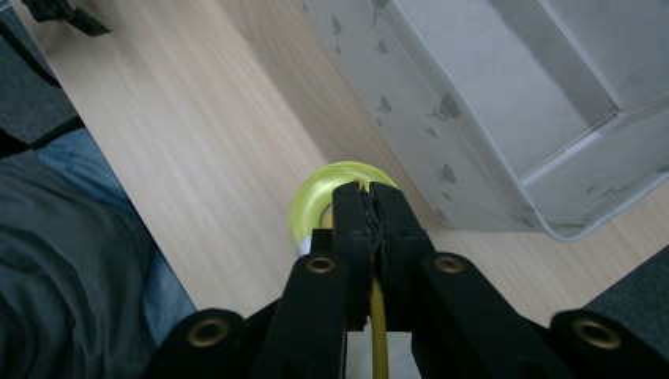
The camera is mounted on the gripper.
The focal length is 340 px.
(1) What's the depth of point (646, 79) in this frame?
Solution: approx. 15.1 in
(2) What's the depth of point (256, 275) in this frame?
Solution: approx. 16.2 in
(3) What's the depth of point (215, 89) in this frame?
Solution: approx. 17.2 in
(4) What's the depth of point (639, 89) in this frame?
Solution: approx. 15.5 in
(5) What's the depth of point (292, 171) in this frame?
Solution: approx. 16.7 in
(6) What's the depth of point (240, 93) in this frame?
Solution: approx. 17.2 in
